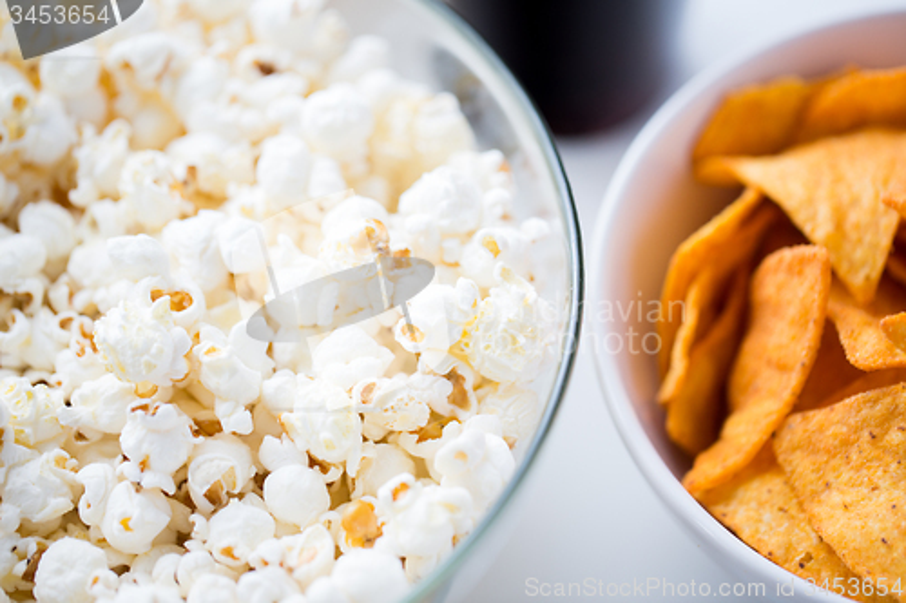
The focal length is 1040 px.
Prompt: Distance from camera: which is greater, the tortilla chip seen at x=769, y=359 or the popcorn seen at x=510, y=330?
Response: tortilla chip

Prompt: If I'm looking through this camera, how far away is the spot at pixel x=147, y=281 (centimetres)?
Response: 20.7

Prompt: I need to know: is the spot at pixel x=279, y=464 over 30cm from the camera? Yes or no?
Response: no

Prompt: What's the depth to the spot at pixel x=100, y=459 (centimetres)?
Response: 20.7

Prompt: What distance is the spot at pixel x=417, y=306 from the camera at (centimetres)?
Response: 20.2

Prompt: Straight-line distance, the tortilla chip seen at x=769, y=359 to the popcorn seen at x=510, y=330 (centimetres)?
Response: 6.8

